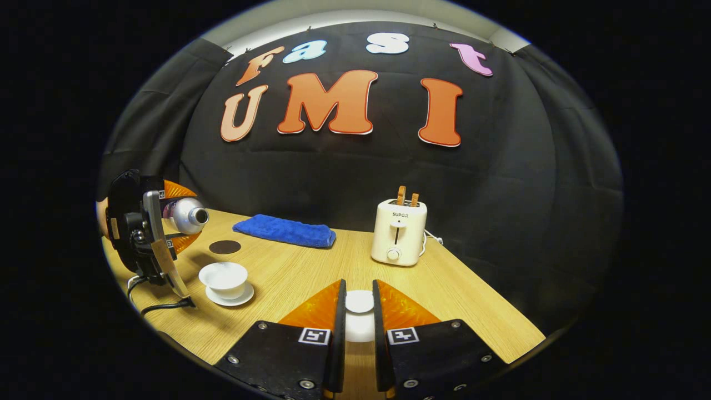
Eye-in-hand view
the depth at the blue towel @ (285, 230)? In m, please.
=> Its depth is about 0.548 m.
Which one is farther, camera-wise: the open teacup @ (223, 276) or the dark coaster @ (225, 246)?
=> Probably the dark coaster.
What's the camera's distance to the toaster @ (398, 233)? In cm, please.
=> Its depth is about 40.4 cm.
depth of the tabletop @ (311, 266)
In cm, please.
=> 38.1 cm from the camera.
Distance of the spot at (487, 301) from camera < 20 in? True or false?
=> True.
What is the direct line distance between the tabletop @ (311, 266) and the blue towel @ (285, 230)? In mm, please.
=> Approximately 222 mm.
